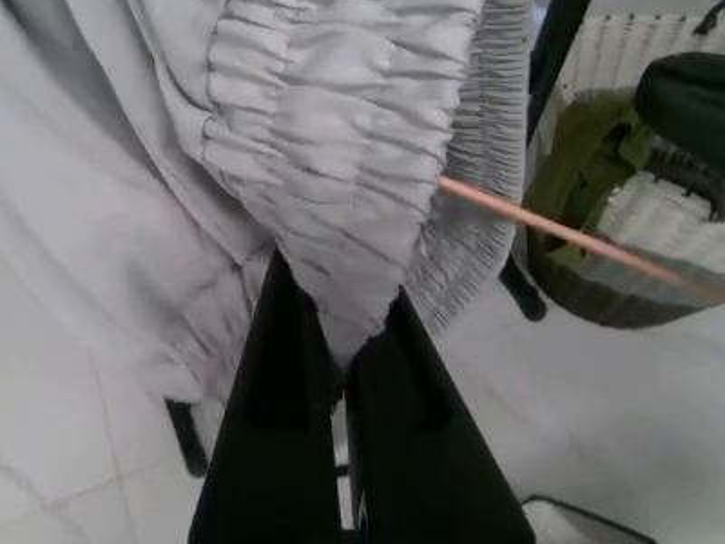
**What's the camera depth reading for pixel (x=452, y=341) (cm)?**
The camera is 119.7 centimetres from pixel (x=452, y=341).

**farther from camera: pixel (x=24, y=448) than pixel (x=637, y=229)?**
yes

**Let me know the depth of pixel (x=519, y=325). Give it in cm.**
Somewhere near 122.7 centimetres.

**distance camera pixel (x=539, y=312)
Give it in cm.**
Pixel (x=539, y=312) sits about 122.4 centimetres away.

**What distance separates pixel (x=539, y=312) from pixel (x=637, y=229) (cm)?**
~35.5 centimetres

